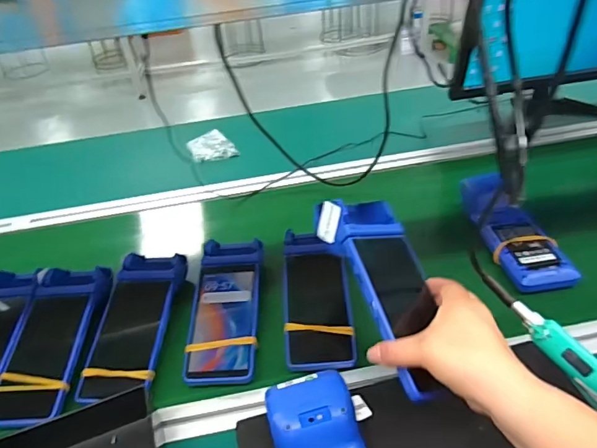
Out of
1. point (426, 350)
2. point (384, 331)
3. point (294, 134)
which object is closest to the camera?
point (426, 350)

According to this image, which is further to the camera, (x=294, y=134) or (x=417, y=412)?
(x=294, y=134)

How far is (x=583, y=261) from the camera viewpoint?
1.428m

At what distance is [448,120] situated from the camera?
932 mm

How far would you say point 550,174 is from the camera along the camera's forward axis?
1.383 meters

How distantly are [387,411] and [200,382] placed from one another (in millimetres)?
209

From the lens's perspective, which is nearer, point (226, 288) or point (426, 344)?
point (426, 344)

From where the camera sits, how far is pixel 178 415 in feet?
1.649

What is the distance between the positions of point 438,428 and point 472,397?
0.126 metres

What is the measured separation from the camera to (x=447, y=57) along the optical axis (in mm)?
1025

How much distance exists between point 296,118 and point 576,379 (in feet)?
3.217

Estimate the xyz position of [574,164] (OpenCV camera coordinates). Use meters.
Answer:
(0.801, -0.172, 1.356)

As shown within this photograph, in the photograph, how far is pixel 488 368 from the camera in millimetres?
361

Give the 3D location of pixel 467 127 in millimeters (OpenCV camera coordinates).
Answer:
(333, -191, 922)

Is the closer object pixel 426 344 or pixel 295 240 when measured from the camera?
pixel 426 344

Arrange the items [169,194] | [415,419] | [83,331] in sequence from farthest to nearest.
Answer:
[169,194]
[83,331]
[415,419]

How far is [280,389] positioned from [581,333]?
1.321ft

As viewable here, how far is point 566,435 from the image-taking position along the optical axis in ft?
1.074

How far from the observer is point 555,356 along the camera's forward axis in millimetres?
434

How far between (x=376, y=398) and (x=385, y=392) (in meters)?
0.011

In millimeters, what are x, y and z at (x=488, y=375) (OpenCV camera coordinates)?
(146, 116, 359)

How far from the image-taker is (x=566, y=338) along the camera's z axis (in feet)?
1.433

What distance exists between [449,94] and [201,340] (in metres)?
0.673
